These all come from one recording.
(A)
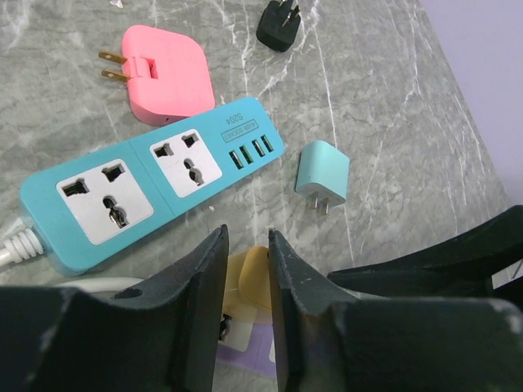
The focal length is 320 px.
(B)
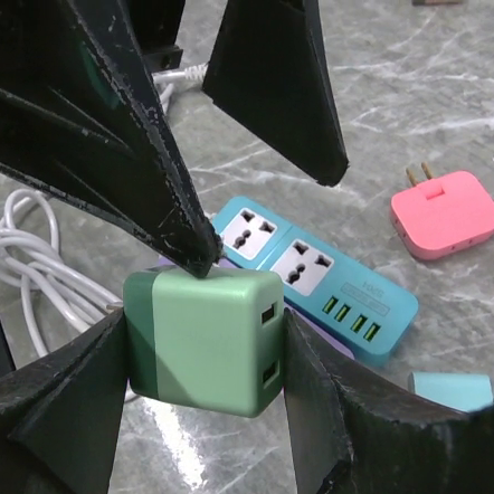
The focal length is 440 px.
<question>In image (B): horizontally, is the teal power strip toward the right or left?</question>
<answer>right</answer>
